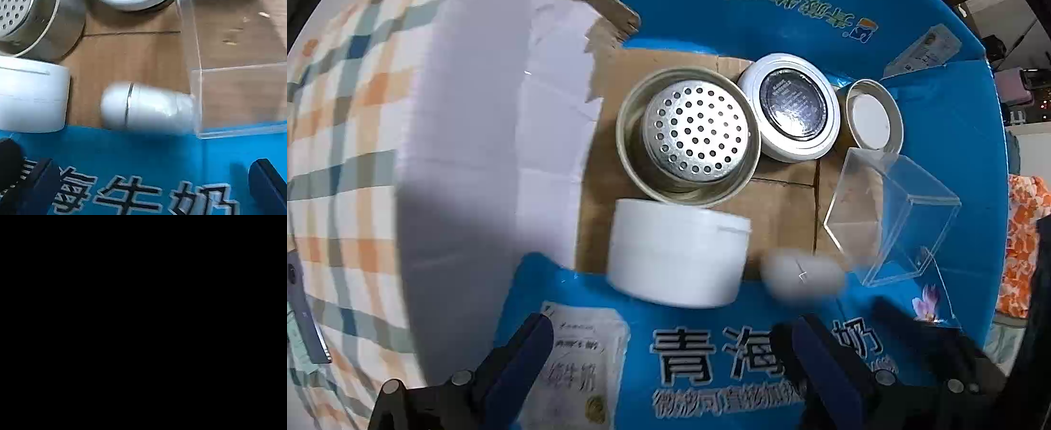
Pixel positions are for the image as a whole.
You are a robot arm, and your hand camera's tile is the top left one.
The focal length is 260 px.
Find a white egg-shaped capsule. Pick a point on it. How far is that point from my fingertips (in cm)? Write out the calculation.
Where the fingertips would meet: at (155, 159), depth ≈ 12.9 cm
White egg-shaped capsule: at (147, 107), depth ≈ 13.7 cm
Forward = object depth − fingertip depth = 13.7 − 12.9 = 0.8 cm
Right of the fingertips ≈ -0.4 cm
Down from the fingertips ≈ -2.6 cm
Straight-line distance = √(forward² + right² + down²) = √(0.8² + (-0.4)² + (-2.6)²) = 2.7 cm
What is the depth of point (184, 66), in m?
0.17
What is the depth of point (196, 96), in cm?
16.1
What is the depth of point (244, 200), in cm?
11.1
